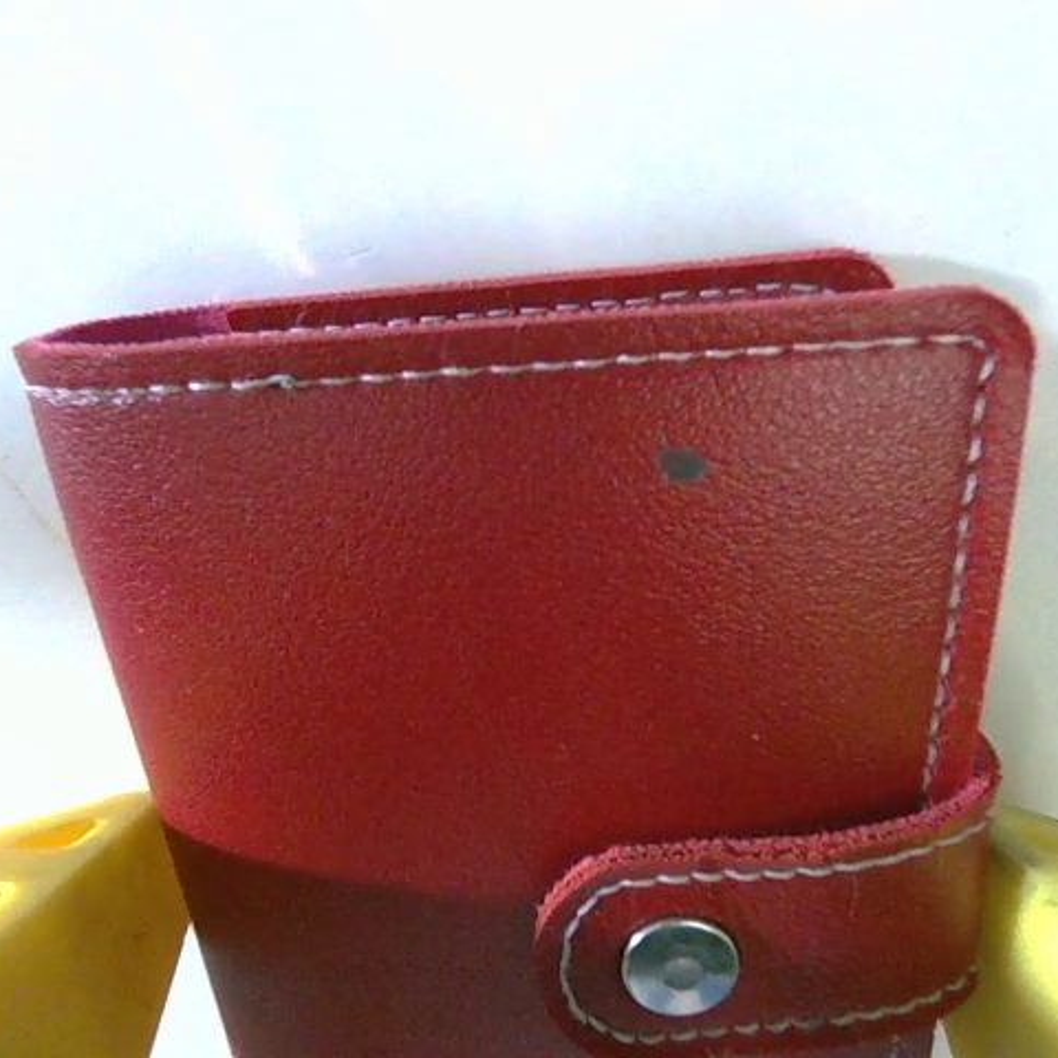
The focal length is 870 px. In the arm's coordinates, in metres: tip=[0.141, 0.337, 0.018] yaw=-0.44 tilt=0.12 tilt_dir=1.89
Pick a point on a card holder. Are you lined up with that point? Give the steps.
Card holder: pixel (521, 596)
Where the gripper would land: (552, 838)
Error right in the image: about -0.001 m
Error up in the image: about 0.038 m
Image right, in the arm's axes = (cos(yaw), sin(yaw)) = (cos(-0.44), sin(-0.44)) = (0.905, -0.426)
Image up, in the arm's axes = (-sin(yaw), cos(yaw)) = (0.426, 0.905)
Move = error right * image right + error up * image up = -0.001 * (0.905, -0.426) + 0.038 * (0.426, 0.905) = (0.015, 0.035) m
New position = tip + move = (0.141, 0.337) + (0.015, 0.035) = (0.156, 0.372) m
Distance to move = sqrt(0.015^2 + 0.035^2) = 0.038 m
Lined up (within 0.02 m)? 0.038 >= 0.02, so no
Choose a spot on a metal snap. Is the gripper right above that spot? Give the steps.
Metal snap: pixel (679, 968)
Where the gripper would land: (552, 838)
Error right in the image: about 0.011 m
Error up in the image: about 0.009 m, after correcting for the viewing angle (in raw pixels, the point is below the landing spot)
Image right, in the arm's axes = (cos(yaw), sin(yaw)) = (cos(-0.44), sin(-0.44)) = (0.905, -0.426)
Image up, in the arm's axes = (-sin(yaw), cos(yaw)) = (0.426, 0.905)
Move = error right * image right + error up * image up = 0.011 * (0.905, -0.426) + 0.009 * (0.426, 0.905) = (0.014, 0.003) m
New position = tip + move = (0.141, 0.337) + (0.014, 0.003) = (0.155, 0.340) m
Distance to move = sqrt(0.014^2 + 0.003^2) = 0.014 m
Lined up (within 0.02 m)? 0.014 < 0.02, so yes
